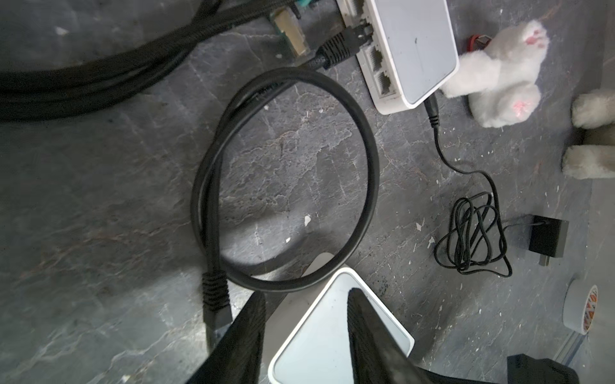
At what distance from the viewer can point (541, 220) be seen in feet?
0.966

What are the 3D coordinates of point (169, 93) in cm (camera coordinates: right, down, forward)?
(-6.2, -3.8, 9.8)

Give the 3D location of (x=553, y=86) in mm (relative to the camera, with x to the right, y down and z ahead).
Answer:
(343, -124, 296)

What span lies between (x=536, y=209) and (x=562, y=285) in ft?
0.710

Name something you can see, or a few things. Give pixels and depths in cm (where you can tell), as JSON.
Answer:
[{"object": "black network cable", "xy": [286, 179]}, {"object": "switch", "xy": [332, 332], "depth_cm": 12.6}]

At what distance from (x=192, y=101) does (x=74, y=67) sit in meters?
0.039

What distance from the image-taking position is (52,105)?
0.079 metres

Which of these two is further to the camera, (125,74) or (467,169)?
(467,169)

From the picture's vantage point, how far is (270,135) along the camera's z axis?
0.396 ft

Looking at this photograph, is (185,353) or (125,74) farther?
(185,353)

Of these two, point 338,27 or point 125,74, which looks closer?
point 125,74

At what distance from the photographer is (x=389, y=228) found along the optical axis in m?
0.172

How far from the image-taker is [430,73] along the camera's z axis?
140 mm

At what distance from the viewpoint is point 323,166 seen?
13.8cm

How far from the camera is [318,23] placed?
0.127 m

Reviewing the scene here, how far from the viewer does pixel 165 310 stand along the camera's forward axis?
0.105m

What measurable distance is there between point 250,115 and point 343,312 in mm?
117

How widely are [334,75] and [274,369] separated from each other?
16.0 centimetres
